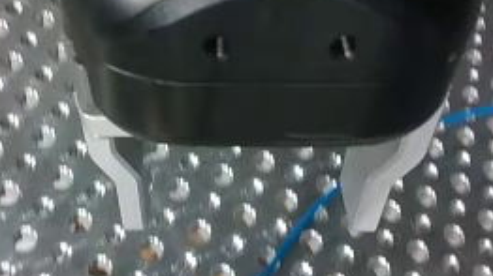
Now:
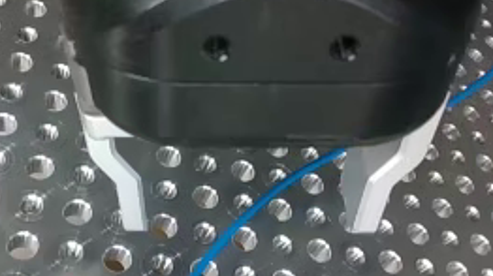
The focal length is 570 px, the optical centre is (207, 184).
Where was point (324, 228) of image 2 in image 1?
[467, 168]
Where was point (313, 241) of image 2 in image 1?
[455, 175]
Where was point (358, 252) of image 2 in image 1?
[492, 192]
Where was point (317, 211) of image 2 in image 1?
[463, 155]
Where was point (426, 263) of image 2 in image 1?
out of view
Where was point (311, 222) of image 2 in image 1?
[456, 162]
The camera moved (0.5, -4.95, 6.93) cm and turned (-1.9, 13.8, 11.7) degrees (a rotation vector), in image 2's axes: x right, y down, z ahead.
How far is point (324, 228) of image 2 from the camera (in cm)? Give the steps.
Match in image 1: (467, 168)
Lens distortion: small
With the camera's turn undone = (467, 168) rotated by (1.9, -13.8, -11.7) degrees = (307, 116)
Shift in y = 116 - 228 = -112 px
Pixels from centre = 116 - 184 = -68 px
Depth = (focal length * move down - pixels from centre * move ahead) / shift = (570 * (-4.95) - (-68) * 6.93) / (-112) = (-2821.5 - (-471.24)) / (-112) = -2350.26 / (-112) = 21.0 cm
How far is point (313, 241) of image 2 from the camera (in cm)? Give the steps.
Match in image 1: (455, 175)
Lens distortion: small
With the camera's turn undone = (455, 175) rotated by (1.9, -13.8, -11.7) degrees = (298, 124)
Shift in y = 124 - 241 = -117 px
Pixels from centre = 124 - 184 = -60 px
Depth = (focal length * move down - pixels from centre * move ahead) / shift = (570 * (-4.95) - (-60) * 6.93) / (-117) = (-2821.5 - (-415.8)) / (-117) = -2405.7 / (-117) = 20.6 cm
